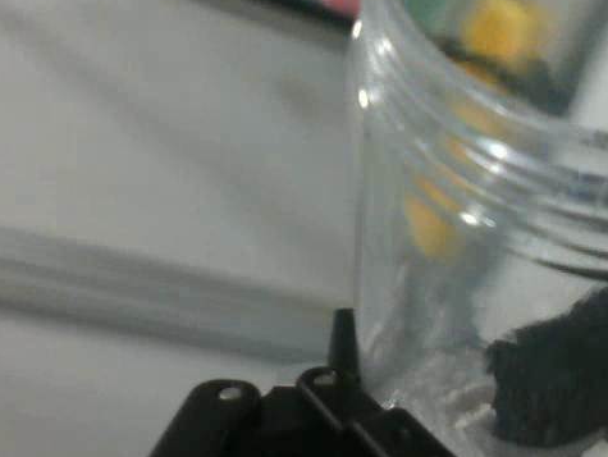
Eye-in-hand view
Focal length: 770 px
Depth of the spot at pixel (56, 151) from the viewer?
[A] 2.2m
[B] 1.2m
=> B
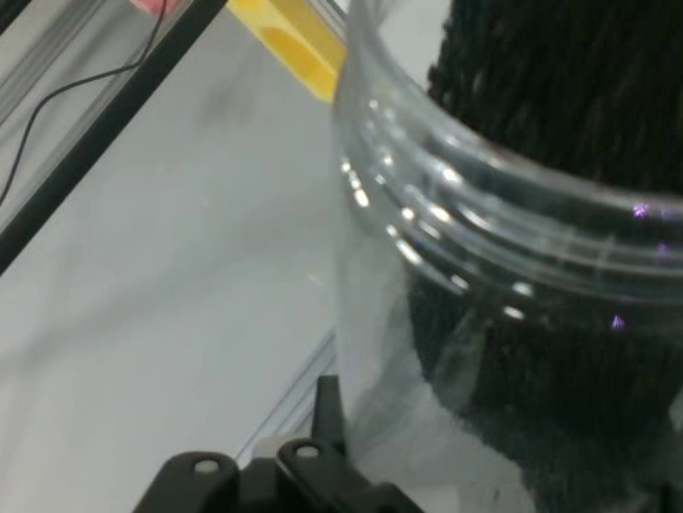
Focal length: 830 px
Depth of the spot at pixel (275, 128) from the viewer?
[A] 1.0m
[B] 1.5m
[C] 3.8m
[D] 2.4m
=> B
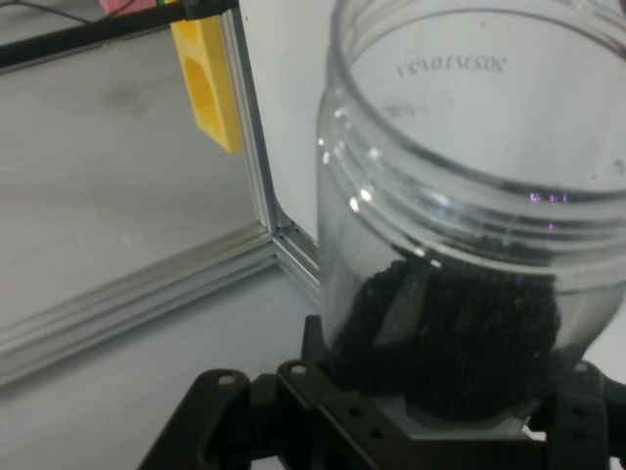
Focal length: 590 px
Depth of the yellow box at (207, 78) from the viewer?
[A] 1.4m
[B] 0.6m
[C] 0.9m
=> C
